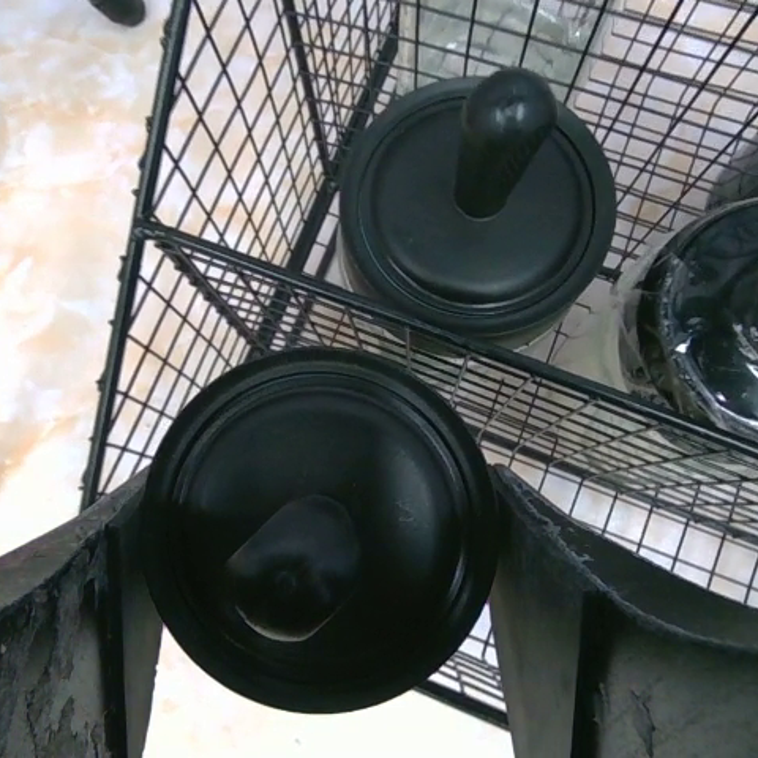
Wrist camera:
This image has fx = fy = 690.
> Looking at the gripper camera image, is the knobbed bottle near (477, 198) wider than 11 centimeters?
no
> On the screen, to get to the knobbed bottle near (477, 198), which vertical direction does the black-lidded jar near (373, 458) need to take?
up
